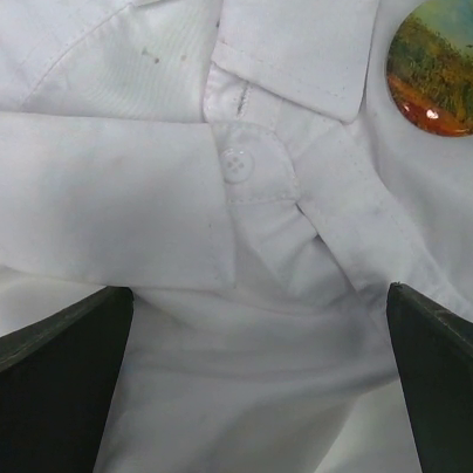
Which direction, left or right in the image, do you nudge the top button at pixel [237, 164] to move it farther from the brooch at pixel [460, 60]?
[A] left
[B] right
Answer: [A] left
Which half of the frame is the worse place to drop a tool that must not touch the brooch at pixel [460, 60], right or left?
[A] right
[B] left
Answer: [A] right
